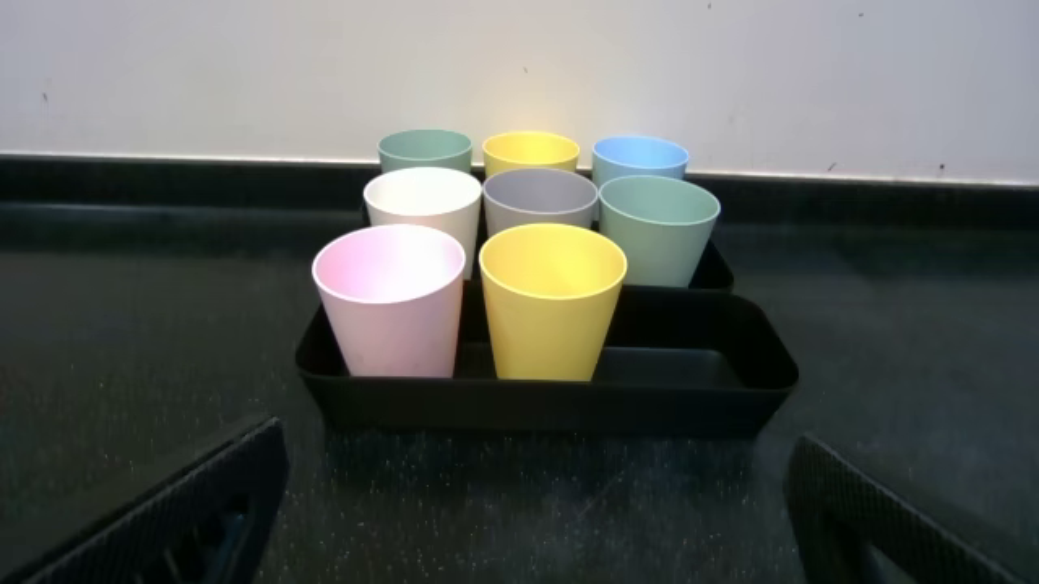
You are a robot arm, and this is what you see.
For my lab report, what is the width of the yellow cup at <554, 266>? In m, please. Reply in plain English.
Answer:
Something like 0.063 m.
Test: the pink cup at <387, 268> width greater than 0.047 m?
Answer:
Yes.
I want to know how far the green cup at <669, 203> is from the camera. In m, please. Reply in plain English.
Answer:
0.372 m from the camera.
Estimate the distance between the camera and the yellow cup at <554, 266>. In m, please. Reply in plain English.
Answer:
Depth: 0.298 m.
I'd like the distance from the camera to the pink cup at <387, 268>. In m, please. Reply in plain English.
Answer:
Estimated at 0.290 m.
